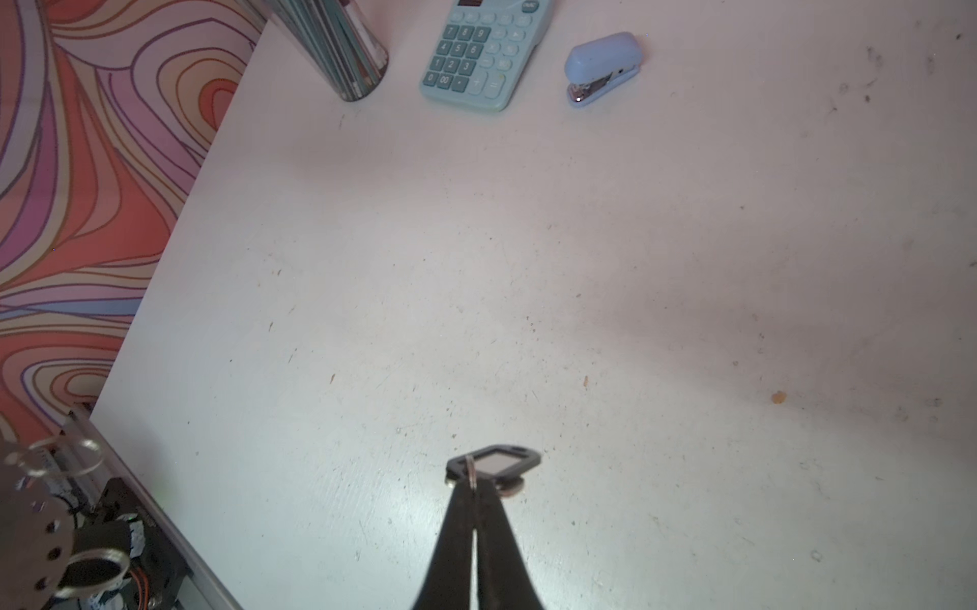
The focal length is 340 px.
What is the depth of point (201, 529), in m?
0.371
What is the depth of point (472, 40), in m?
0.366
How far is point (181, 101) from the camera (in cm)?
59.6
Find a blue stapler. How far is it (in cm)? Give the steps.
Position in the image: (605, 60)
Edges: (586, 43), (613, 88)
Span in the image = √((613 − 586)² + (88 − 43)²) = 52 px
Actual span ≈ 4.3 cm
Distance from the camera = focal length × actual span / span in the image = 340 × 4.3 / 52 = 28.1 cm
